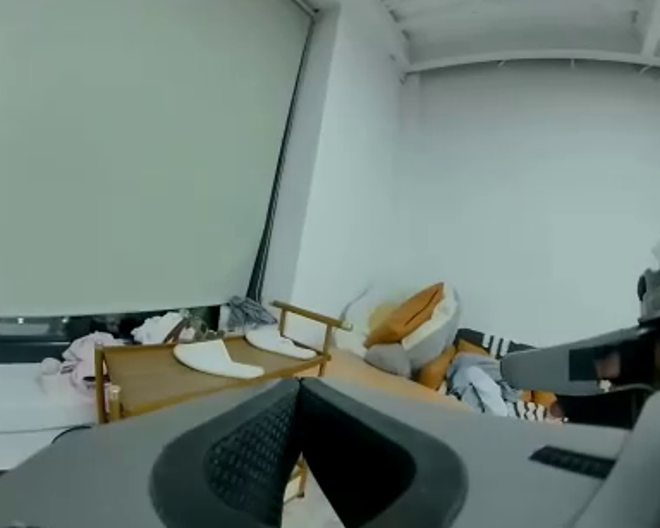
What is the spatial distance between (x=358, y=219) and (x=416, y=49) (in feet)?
5.569

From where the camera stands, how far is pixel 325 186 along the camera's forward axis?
1.379m

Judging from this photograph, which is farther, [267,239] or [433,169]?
[433,169]

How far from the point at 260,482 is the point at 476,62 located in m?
2.782

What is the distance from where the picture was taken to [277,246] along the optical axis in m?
1.395

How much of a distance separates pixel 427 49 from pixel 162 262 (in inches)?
101.25

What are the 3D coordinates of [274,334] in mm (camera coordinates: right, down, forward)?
(-202, 261, 923)

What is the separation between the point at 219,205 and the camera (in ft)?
3.759

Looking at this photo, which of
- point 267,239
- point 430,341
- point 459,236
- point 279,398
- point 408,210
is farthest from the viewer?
point 408,210

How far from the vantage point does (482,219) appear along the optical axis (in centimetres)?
178.2

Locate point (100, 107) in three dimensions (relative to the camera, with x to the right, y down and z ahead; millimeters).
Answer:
(-801, -561, 622)

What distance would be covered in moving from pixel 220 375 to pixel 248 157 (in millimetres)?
1049

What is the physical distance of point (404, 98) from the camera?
207.3cm

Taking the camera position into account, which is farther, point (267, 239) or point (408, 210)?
point (408, 210)

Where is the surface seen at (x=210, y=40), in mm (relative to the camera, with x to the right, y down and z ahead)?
(-521, -1034, 880)

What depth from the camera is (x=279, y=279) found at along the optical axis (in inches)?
53.84

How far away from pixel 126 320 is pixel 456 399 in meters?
1.741

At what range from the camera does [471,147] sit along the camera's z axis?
1.822 metres

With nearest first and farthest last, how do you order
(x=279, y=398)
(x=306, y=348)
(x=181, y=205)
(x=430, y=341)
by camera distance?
(x=279, y=398), (x=306, y=348), (x=181, y=205), (x=430, y=341)

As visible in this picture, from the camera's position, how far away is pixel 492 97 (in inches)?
67.71

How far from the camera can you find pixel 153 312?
101.1 cm

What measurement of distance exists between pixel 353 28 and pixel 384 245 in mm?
1613
